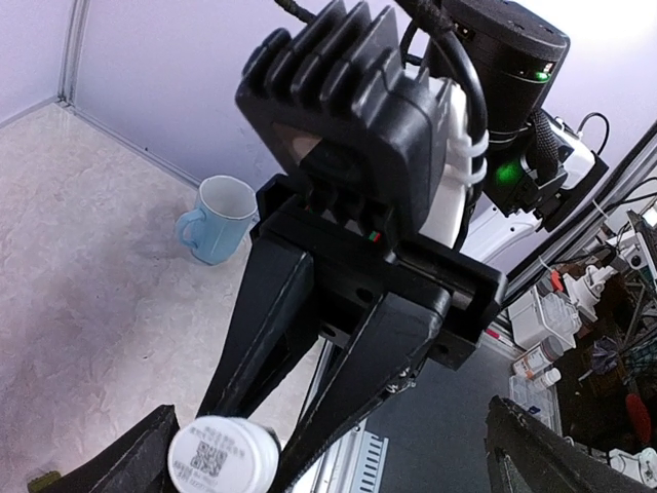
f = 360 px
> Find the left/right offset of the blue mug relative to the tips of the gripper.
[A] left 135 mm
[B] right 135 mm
A
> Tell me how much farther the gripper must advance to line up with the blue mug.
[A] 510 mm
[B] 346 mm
B
